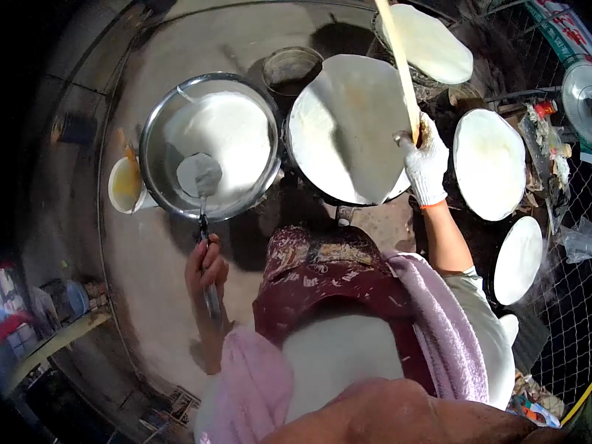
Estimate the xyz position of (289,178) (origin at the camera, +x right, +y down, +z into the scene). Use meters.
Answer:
(-0.040, -0.265, 1.377)

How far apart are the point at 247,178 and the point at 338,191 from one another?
350mm

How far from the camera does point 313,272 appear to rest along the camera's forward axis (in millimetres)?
393

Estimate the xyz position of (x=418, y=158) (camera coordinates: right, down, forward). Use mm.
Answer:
(186, -101, 306)

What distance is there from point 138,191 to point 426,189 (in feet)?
3.292

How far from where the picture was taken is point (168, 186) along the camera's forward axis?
762 millimetres

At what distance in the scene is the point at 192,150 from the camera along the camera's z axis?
28.96 inches

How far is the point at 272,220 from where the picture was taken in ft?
4.393

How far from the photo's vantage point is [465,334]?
17.4 cm

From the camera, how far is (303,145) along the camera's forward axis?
56.7cm

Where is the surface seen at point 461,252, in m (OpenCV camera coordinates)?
(0.293, 0.050, 0.323)

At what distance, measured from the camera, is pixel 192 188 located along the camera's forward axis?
17.12 inches

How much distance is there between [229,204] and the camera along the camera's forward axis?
82.2 cm

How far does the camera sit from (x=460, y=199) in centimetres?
59.0

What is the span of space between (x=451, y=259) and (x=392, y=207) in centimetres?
108.6

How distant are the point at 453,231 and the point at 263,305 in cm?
34.1
